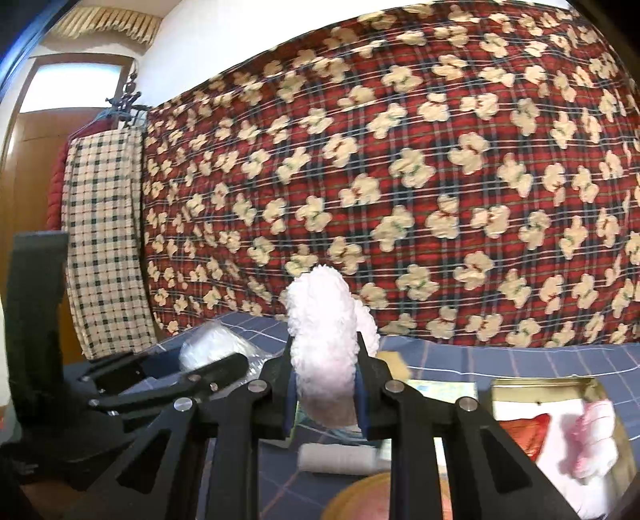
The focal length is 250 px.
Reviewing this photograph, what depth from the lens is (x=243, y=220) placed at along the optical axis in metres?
0.565

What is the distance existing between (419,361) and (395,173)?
13.17 inches

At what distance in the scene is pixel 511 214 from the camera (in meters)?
0.328

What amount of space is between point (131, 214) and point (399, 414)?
1093 mm

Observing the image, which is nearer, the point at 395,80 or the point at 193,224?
the point at 395,80

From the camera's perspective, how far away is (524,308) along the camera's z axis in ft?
1.174

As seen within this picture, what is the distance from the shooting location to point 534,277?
13.28 inches

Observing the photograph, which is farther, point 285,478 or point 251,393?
point 285,478

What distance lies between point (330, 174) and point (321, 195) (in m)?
0.047

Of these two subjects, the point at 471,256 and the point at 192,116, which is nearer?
the point at 471,256

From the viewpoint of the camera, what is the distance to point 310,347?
0.092m

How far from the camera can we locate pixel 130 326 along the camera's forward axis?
0.784 metres

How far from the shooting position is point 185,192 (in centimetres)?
64.5

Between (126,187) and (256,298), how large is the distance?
0.752 m

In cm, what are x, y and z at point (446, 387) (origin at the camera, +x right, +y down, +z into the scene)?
(14.6, 13.2, 24.3)

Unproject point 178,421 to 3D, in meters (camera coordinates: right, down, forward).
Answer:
(-0.044, 0.044, 0.055)

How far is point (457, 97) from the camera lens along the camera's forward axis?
0.308 m
